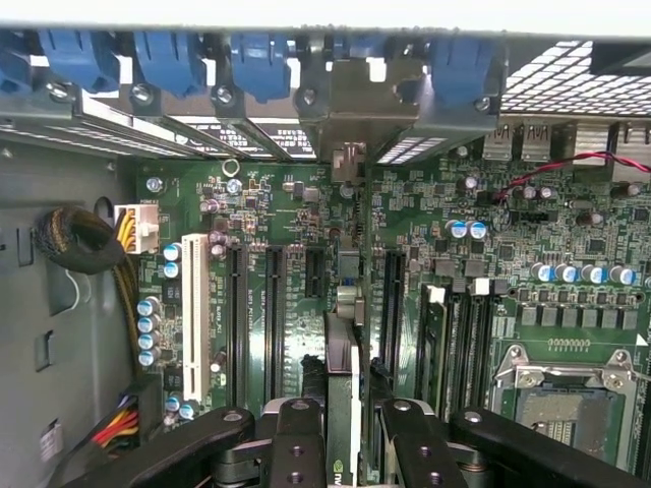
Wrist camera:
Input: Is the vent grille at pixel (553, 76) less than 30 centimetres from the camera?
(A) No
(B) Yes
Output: B
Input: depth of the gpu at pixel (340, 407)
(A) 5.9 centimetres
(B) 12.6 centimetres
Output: B
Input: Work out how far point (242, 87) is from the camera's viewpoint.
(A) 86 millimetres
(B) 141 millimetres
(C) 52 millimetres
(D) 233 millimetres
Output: A
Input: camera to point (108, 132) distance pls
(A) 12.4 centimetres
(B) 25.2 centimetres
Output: A
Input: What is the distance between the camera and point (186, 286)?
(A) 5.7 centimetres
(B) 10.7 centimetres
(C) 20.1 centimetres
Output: C
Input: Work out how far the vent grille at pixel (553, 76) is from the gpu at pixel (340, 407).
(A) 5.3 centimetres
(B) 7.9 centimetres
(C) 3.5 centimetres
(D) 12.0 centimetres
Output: D
